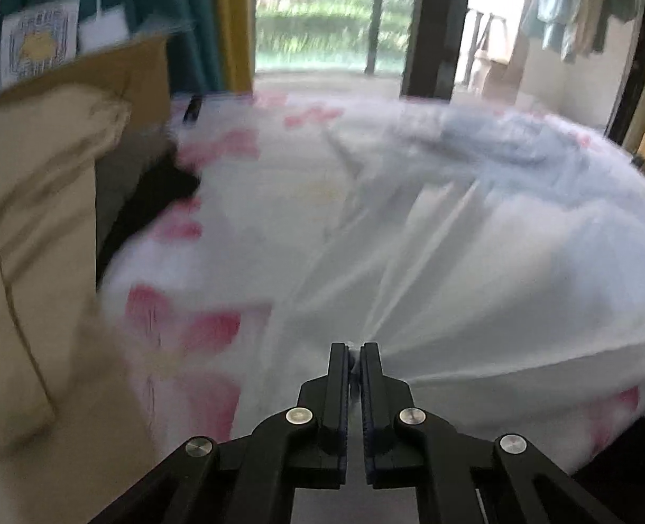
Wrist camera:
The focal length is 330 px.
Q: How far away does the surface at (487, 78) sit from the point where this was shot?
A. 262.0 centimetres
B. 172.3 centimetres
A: B
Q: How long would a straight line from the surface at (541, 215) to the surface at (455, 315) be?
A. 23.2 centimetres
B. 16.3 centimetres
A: B
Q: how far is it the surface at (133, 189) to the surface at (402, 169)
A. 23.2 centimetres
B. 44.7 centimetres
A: A
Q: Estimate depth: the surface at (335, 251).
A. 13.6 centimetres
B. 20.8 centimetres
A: B
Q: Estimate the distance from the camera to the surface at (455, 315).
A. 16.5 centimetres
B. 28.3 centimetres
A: A
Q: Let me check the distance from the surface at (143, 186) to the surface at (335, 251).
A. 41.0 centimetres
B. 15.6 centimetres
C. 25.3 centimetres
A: B
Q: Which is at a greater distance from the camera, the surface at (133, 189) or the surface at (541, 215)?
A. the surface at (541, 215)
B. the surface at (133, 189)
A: A
